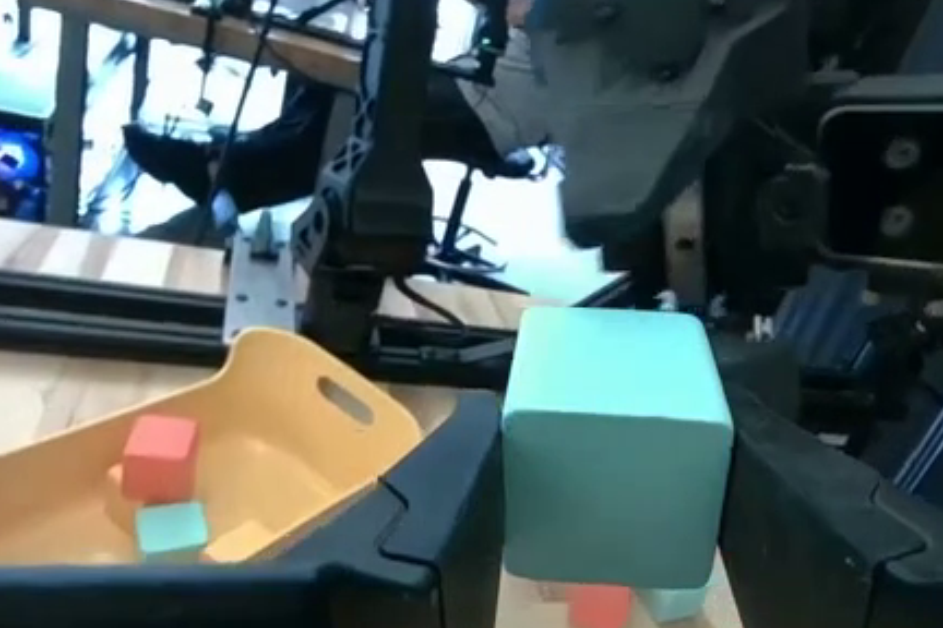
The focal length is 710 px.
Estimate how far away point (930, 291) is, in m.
0.19
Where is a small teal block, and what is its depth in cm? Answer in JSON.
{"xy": [173, 530], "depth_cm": 34.2}
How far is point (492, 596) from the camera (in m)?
0.09
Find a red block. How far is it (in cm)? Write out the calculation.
Position in the image: (164, 439)
Opposite edges: (156, 505), (162, 418)
Size in pixels = √((162 − 156)² + (505 − 418)²) = 87 px
Physical size ≈ 4.4 cm
Distance = focal length × physical size ÷ size in pixels = 710 × 4.4 ÷ 87 = 35.9 cm
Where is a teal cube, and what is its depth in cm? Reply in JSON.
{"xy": [614, 411], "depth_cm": 9.0}
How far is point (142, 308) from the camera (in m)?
0.52
